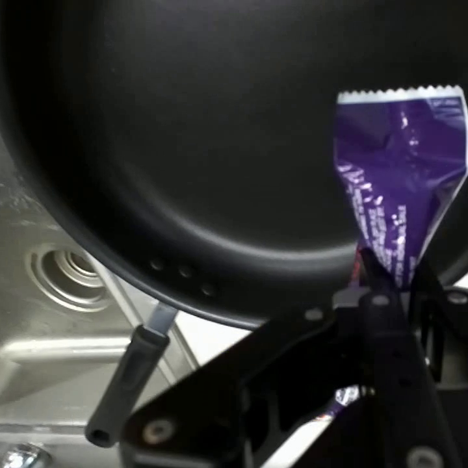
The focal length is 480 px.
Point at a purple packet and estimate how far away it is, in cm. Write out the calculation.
Location: (402, 150)
Edges: (400, 88), (405, 290)
Span in pixels = √((405 − 400)² + (290 − 88)²) = 202 px
Actual span ≈ 6.4 cm
Depth = focal length × actual span ÷ span in pixels = 480 × 6.4 ÷ 202 = 15.2 cm
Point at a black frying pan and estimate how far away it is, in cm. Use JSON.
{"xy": [223, 129], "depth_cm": 30.2}
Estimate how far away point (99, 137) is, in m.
0.300
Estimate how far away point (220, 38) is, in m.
0.269
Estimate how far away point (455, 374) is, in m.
0.114
